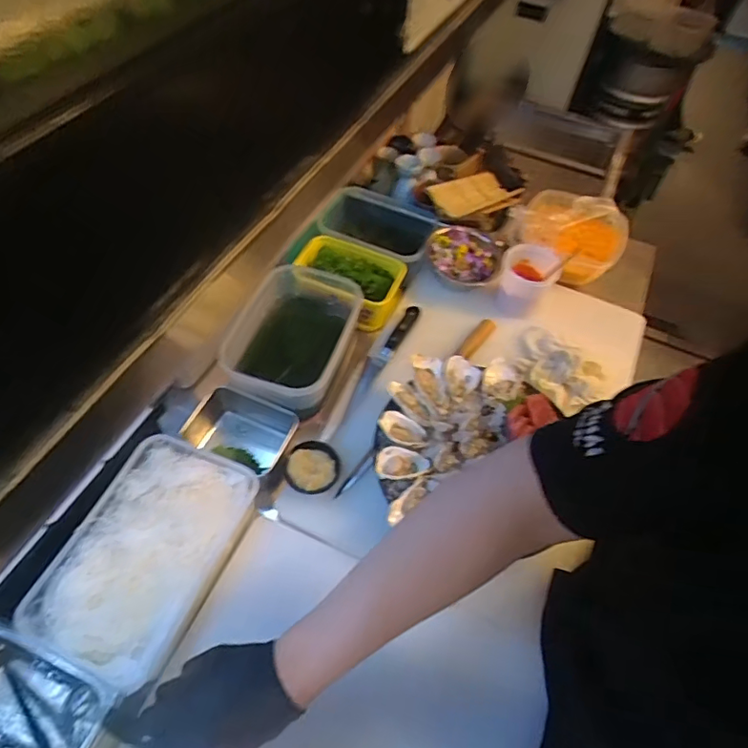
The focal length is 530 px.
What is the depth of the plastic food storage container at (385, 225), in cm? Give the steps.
Endpoints: (328, 205), (427, 241)
Actual size ≈ 18.9 cm
Size in the image = √((427 − 328)² + (241 − 205)²) = 105 px
Distance from the camera = focal length × actual size ÷ size in the image = 530 × 18.9 ÷ 105 = 95.4 cm
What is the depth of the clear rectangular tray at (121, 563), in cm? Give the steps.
Endpoints: (210, 453), (73, 661)
Actual size ≈ 28.6 cm
Size in the image = √((210 − 73)² + (661 − 453)²) = 249 px
Distance from the camera = focal length × actual size ÷ size in the image = 530 × 28.6 ÷ 249 = 60.9 cm
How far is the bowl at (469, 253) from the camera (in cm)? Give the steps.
Endpoints: (426, 252), (503, 252)
Actual size ≈ 13.2 cm
Size in the image = 503 − 426 = 77 px
Distance from the camera = focal length × actual size ÷ size in the image = 530 × 13.2 ÷ 77 = 90.9 cm
